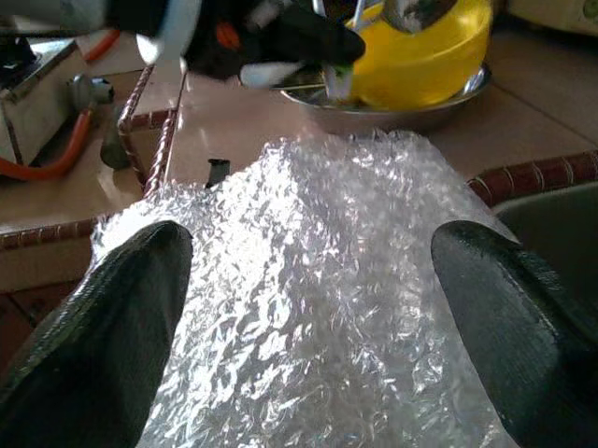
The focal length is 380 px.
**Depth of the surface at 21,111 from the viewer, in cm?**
52.0 cm

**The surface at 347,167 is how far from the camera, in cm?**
18.8 cm

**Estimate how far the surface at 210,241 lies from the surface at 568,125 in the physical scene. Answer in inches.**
10.3 in

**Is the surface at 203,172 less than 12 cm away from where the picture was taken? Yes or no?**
no

